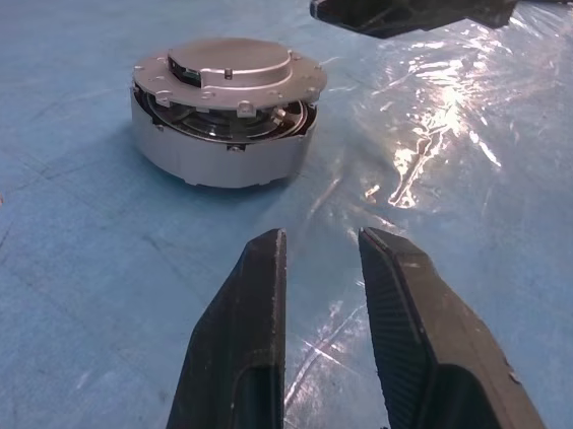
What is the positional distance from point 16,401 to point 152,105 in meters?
0.121

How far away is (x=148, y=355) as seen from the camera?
132 mm

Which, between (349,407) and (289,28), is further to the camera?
(289,28)

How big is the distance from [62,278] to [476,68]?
40.9 cm

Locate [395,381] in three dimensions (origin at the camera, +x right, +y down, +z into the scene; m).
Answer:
(0.020, 0.031, 0.073)

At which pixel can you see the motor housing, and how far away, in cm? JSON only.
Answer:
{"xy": [224, 123], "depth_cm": 17.6}

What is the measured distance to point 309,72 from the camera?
0.643 ft

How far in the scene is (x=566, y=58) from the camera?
48.8 centimetres

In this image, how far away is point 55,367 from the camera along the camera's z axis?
0.406 feet

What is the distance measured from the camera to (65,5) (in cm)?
31.9

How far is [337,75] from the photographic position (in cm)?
32.2

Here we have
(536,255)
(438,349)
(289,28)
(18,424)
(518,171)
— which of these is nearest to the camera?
(438,349)

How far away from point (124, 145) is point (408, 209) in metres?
0.155

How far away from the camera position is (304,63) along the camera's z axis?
0.663 feet

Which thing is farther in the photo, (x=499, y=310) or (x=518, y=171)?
(x=518, y=171)

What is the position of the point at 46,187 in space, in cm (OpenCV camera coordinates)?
(-10.7, -1.2, 17.5)

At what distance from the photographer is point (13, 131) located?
0.645 ft

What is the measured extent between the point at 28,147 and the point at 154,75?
74 millimetres
